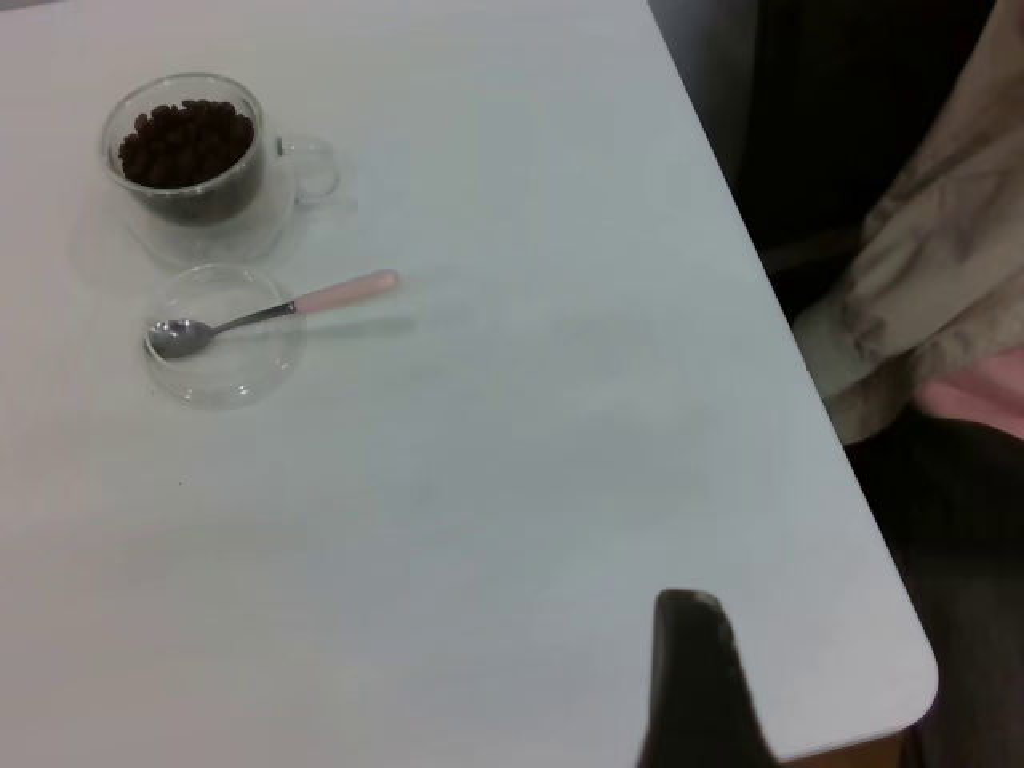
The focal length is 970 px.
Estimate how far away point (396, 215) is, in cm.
59.9
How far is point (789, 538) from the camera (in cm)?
48.6
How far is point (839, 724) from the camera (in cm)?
44.2
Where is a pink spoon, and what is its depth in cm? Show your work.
Location: (172, 336)
Edge pixels: (151, 344), (394, 287)
Span in pixels = sqrt((394 - 151)^2 + (344 - 287)^2) = 250 px
Real span ≈ 14.1 cm
Depth = focal length * real span / span in pixels = 970 * 14.1 / 250 = 54.7 cm
